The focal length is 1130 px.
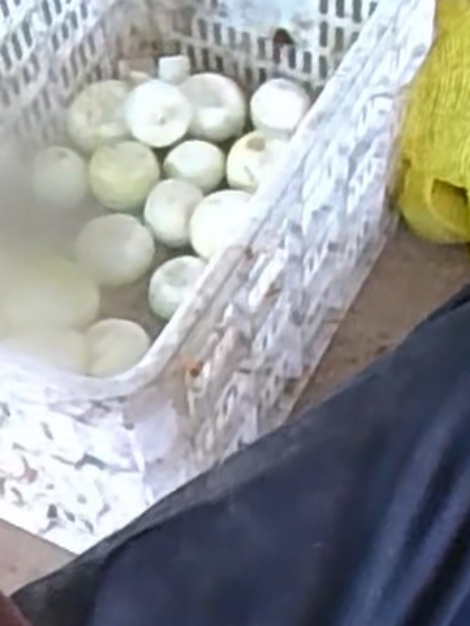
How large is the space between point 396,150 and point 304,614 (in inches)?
25.49

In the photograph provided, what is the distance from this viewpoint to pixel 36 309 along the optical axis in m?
0.923

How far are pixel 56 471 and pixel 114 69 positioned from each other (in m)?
0.517

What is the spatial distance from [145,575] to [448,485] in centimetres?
10.5

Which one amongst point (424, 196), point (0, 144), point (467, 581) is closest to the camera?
point (467, 581)

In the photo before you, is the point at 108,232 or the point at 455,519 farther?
the point at 108,232

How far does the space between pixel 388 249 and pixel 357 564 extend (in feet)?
2.243

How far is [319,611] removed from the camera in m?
0.367

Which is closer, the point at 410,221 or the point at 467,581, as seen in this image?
the point at 467,581

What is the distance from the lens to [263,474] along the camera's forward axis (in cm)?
38.6

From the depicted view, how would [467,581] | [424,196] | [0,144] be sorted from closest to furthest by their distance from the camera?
[467,581], [424,196], [0,144]

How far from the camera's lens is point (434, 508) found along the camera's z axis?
363 millimetres

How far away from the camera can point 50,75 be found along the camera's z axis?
107.7cm

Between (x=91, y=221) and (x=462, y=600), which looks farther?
(x=91, y=221)

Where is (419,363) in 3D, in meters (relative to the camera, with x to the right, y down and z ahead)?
(0.063, 0.017, 0.382)

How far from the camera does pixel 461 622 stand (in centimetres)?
36.6

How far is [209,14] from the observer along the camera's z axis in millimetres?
1084

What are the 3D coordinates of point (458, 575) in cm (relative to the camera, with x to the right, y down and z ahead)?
(7.2, 8.5, 36.0)

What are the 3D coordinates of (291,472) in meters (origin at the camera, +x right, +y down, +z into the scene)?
(0.019, 0.054, 0.381)

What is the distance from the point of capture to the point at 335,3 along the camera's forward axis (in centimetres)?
99.2

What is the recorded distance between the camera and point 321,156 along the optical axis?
0.787 m

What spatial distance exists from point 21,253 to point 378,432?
0.696 m

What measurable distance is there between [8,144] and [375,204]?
1.137 feet
